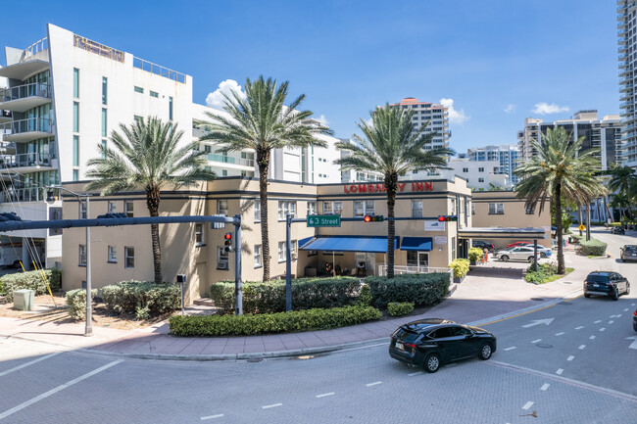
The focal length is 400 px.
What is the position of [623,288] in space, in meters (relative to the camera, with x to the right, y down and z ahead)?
(19.35, 4.85, 25.28)

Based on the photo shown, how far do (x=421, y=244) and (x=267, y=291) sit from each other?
15.0 m

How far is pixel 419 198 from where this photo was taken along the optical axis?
32406 mm

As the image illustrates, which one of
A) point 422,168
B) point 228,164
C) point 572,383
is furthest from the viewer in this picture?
point 228,164

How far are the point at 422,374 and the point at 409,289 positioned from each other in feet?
31.2

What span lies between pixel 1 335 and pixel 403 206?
88.6ft

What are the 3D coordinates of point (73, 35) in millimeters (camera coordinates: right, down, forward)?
(-21691, -15649, 35375)

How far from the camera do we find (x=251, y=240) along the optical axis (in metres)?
27.8

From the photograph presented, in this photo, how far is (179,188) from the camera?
27.1m

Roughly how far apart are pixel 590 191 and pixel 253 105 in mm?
26705

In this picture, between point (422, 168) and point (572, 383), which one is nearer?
point (572, 383)

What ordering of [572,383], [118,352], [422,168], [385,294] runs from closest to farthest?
[572,383]
[118,352]
[385,294]
[422,168]

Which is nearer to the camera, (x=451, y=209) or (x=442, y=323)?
(x=442, y=323)

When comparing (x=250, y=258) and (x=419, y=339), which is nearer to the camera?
(x=419, y=339)

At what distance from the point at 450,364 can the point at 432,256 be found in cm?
1842

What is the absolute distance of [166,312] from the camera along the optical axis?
910 inches

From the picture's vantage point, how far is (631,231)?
77.9 meters

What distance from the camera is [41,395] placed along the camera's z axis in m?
12.0

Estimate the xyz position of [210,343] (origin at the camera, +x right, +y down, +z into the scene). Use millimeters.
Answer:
(-4583, 5557, 16875)

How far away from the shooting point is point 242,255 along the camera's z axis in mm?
26828

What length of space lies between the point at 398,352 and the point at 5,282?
93.4 feet

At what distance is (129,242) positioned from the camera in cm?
2744

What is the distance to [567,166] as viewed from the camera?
30875mm
